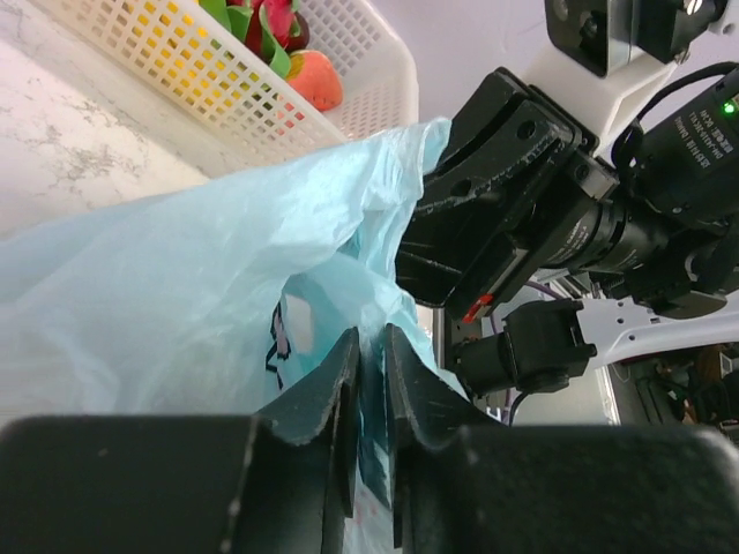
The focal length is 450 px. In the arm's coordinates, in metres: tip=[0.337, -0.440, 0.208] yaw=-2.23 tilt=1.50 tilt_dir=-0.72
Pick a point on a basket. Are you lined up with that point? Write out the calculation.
Basket: pixel (165, 40)
Going straight down, the gripper lands at: (370, 335)
Error right in the image: about -0.085 m
Error up in the image: about 0.243 m
Image right, in the arm's axes = (cos(yaw), sin(yaw)) = (cos(-2.23), sin(-2.23)) = (-0.612, -0.790)
Image up, in the arm's axes = (-sin(yaw), cos(yaw)) = (0.790, -0.612)
Move = error right * image right + error up * image up = -0.085 * (-0.612, -0.790) + 0.243 * (0.790, -0.612) = (0.244, -0.082) m
Goal = tip + move = (0.337, -0.440) + (0.244, -0.082) = (0.581, -0.522) m
Length of the move = sqrt(0.244^2 + (-0.082)^2) = 0.257 m
Lined up (within 0.02 m)? 0.257 >= 0.02, so no
